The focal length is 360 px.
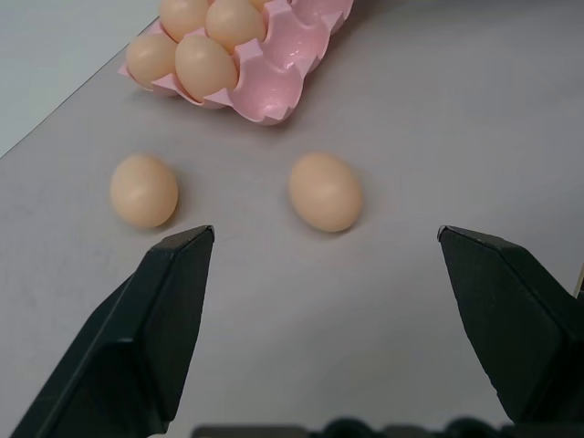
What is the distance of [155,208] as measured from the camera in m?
0.210

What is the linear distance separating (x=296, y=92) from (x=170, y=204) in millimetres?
111

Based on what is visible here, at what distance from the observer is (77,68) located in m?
0.319

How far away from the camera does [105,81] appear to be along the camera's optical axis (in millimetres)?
305

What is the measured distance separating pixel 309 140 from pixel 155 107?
0.425ft

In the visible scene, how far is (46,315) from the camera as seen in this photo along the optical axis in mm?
214

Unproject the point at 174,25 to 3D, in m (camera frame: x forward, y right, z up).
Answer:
(0.269, -0.088, 0.147)

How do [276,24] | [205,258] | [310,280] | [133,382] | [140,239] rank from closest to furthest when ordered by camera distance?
[133,382], [205,258], [310,280], [140,239], [276,24]

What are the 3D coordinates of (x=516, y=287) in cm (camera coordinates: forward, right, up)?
(6.9, 4.4, -1.3)

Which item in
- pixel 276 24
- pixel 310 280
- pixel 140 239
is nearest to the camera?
pixel 310 280

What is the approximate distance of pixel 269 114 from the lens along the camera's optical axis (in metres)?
0.230

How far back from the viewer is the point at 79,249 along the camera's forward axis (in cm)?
23.1

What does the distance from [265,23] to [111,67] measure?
0.482ft

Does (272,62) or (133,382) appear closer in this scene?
(133,382)

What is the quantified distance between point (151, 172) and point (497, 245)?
0.624 feet

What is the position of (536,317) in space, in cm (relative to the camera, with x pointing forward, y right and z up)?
(6.4, 4.4, -1.8)

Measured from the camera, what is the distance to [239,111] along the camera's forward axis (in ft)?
0.775

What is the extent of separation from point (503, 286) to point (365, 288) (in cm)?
12.1

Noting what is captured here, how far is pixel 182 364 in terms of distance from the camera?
0.248 ft

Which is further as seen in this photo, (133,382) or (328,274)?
(328,274)

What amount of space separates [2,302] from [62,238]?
0.051m

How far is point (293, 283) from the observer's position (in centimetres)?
20.1

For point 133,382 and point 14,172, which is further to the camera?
point 14,172
